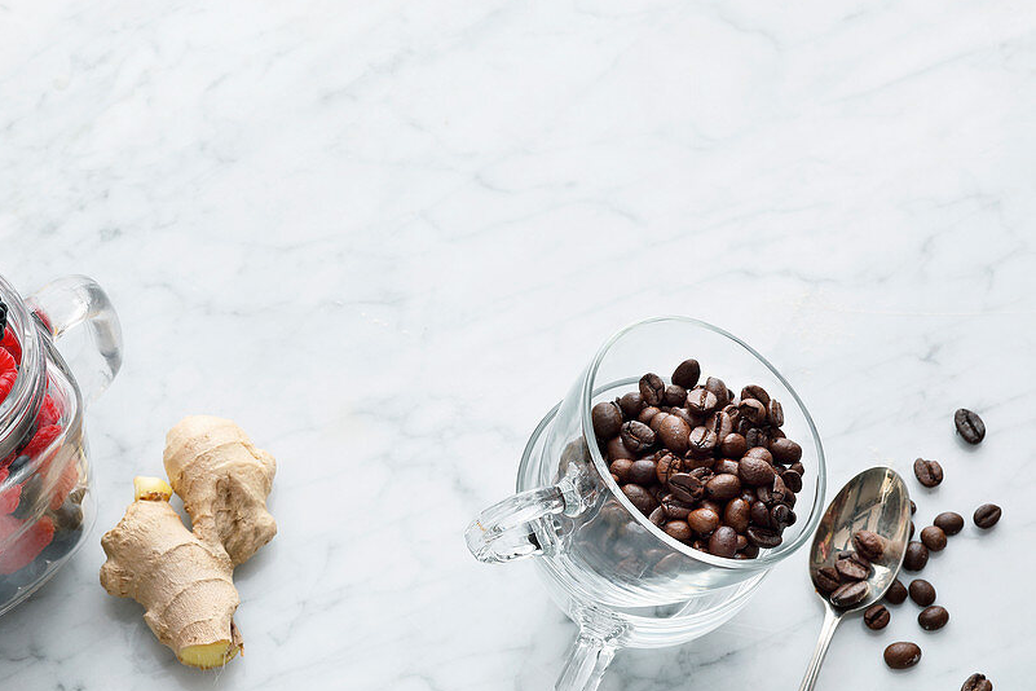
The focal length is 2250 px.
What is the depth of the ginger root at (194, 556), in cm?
73.9
